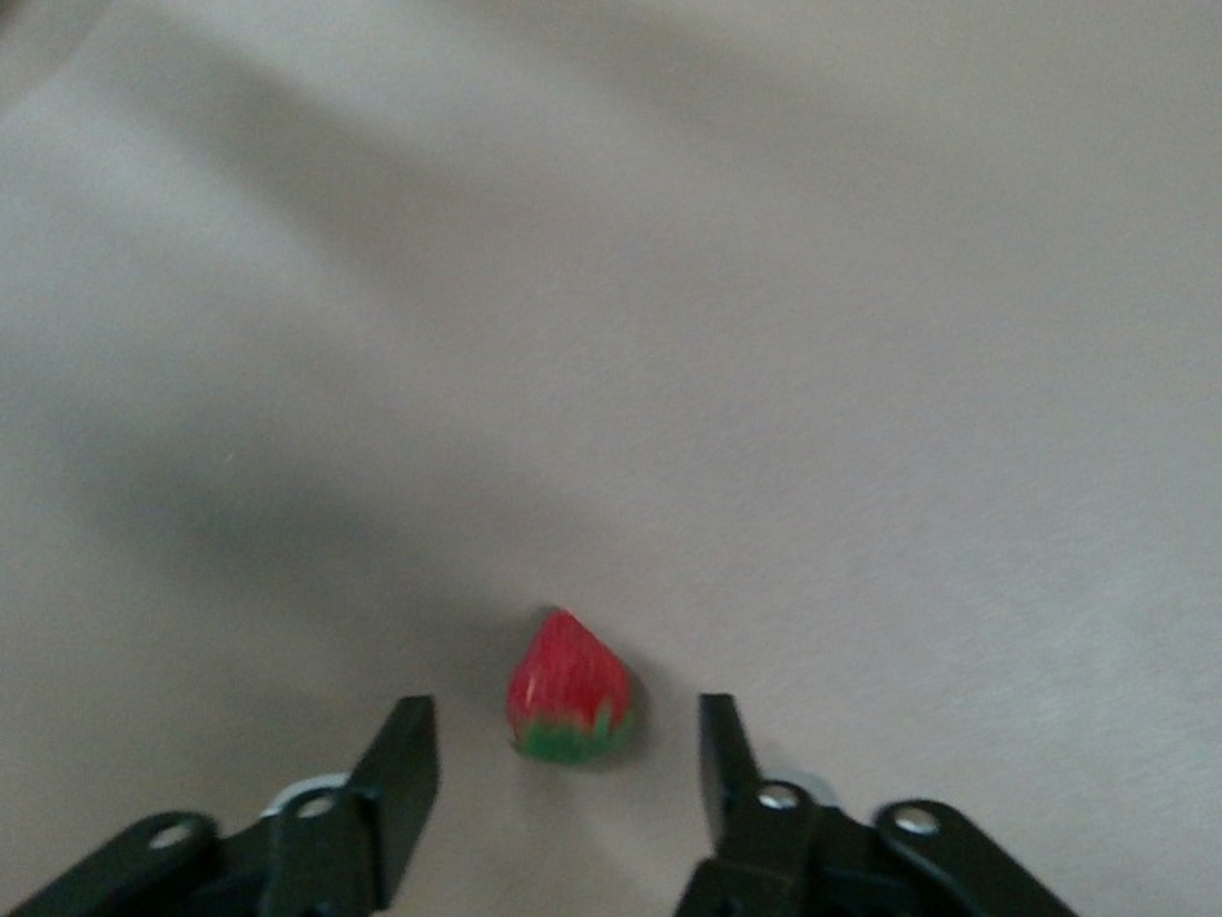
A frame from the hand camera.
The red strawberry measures 1.3 inches across.
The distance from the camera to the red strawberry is 7.5 inches.
